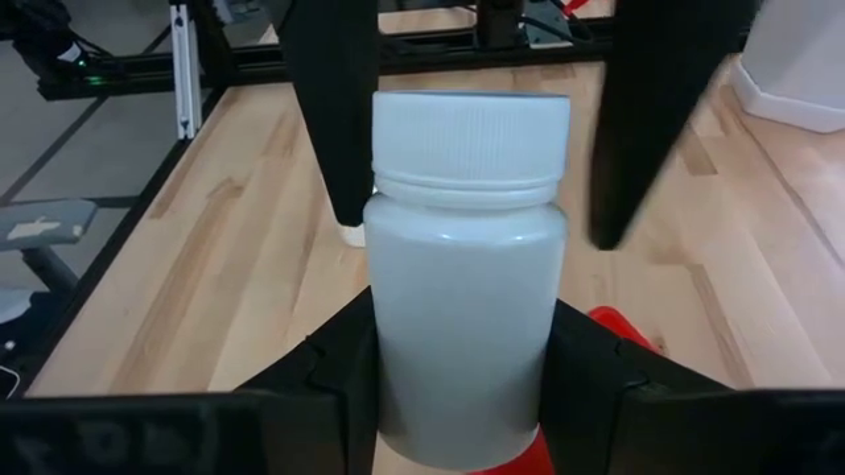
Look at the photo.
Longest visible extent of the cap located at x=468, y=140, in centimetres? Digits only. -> 3.1
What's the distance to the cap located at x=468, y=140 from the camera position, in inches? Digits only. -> 2.4
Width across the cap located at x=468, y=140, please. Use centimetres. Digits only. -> 1.4
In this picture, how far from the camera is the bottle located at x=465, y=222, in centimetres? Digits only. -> 6.6
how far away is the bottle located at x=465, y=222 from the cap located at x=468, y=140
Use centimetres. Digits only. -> 1.2
